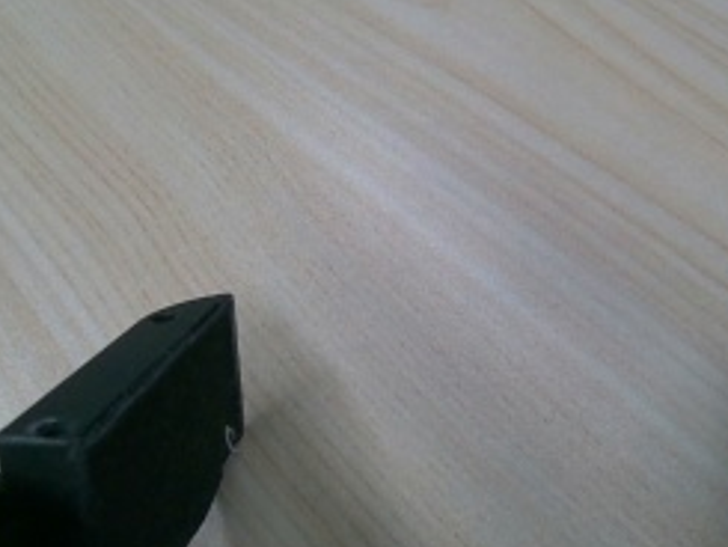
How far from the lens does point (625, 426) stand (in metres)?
0.09

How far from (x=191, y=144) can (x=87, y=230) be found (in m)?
0.03

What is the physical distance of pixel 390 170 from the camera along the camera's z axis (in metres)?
0.12

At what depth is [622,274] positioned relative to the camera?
0.349 feet

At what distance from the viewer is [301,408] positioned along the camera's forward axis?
0.336ft

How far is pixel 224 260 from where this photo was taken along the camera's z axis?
0.386 ft

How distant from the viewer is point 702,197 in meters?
0.11

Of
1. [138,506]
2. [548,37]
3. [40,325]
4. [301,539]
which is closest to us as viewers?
[138,506]

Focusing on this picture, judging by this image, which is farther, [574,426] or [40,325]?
[40,325]

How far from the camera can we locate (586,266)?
108mm

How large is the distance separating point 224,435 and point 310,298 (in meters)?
0.03

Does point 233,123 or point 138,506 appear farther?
point 233,123

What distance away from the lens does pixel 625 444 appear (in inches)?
3.65

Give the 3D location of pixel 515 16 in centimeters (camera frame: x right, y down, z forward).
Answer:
(3.4, -5.7, 14.1)

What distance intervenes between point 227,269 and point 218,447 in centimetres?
3.8

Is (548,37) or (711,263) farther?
(548,37)

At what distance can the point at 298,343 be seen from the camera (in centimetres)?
10.8

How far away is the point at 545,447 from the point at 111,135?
0.335 ft

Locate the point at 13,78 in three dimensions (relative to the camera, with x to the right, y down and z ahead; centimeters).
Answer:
(-7.3, -4.1, 14.7)

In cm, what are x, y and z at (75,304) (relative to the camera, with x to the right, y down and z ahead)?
(-4.8, 0.5, 11.7)

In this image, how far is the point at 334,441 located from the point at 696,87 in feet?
0.33

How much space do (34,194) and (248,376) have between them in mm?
58

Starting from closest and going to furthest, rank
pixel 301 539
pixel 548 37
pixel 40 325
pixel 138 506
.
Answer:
pixel 138 506 → pixel 301 539 → pixel 40 325 → pixel 548 37
